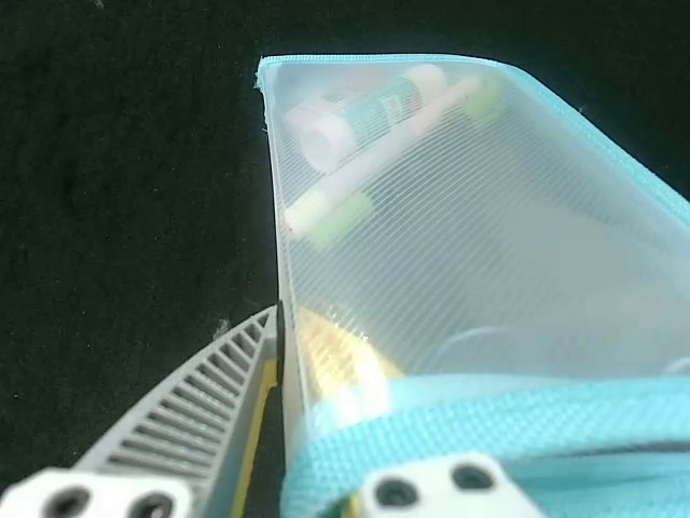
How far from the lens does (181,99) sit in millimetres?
248

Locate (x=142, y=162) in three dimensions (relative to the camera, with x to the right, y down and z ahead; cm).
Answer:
(-9.4, -4.4, 24.2)

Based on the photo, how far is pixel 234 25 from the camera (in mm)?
257

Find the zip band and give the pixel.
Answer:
(485, 422)

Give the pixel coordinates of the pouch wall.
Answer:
(453,239)

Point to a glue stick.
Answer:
(361, 113)

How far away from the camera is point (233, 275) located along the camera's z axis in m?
0.23

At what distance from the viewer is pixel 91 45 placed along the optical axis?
251mm

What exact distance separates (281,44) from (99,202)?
12.3cm

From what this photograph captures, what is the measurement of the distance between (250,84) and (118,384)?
15.9cm

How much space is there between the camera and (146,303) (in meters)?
0.23

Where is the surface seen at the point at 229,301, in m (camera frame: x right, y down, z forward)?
(-0.049, 0.023, 0.232)

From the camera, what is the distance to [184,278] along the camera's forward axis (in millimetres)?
233

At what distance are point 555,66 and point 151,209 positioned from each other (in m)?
0.23

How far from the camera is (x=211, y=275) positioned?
0.23 metres

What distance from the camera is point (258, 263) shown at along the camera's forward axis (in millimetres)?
236

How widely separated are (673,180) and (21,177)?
330 mm
